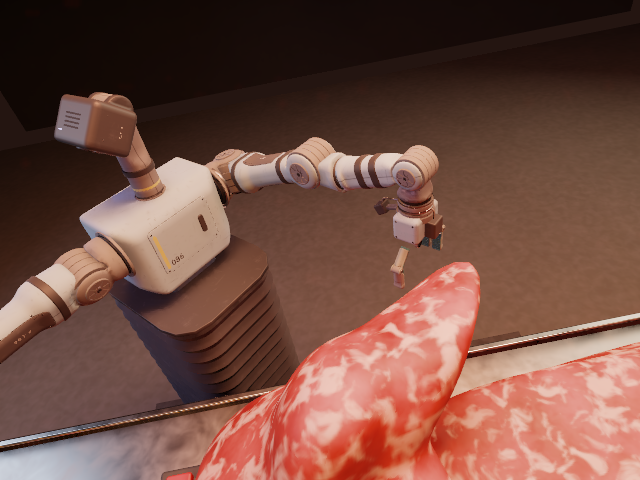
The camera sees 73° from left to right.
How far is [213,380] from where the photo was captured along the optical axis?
109.3 centimetres

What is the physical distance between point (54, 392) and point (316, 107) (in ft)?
10.787

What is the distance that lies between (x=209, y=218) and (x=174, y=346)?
310 mm

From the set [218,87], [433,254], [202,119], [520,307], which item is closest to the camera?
[520,307]

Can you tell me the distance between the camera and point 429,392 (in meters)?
0.600

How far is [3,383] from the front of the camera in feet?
7.567

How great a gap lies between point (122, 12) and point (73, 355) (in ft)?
12.051

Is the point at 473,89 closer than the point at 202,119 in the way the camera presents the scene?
Yes

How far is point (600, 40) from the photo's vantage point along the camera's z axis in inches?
180.13

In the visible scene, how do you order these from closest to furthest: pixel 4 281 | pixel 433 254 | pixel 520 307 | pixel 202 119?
pixel 520 307 < pixel 433 254 < pixel 4 281 < pixel 202 119

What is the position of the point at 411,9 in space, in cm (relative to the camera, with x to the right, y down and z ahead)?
(100.4, -253.0, 478.7)

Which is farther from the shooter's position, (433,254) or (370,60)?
(370,60)

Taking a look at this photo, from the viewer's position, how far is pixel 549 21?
5.058 metres

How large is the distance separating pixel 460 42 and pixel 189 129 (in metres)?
3.253

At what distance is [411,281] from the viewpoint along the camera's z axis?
241.8 cm

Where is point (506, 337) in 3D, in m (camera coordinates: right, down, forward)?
(0.877, 0.459, 2.051)

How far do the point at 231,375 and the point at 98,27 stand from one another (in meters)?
4.729

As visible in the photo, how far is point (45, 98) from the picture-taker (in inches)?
192.40

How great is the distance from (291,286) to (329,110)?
7.679 feet

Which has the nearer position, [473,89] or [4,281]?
[4,281]

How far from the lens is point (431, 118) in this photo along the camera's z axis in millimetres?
3830

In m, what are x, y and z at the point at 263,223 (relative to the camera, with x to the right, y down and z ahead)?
(-0.393, -0.115, 3.033)

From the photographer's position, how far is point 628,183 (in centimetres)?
277.0
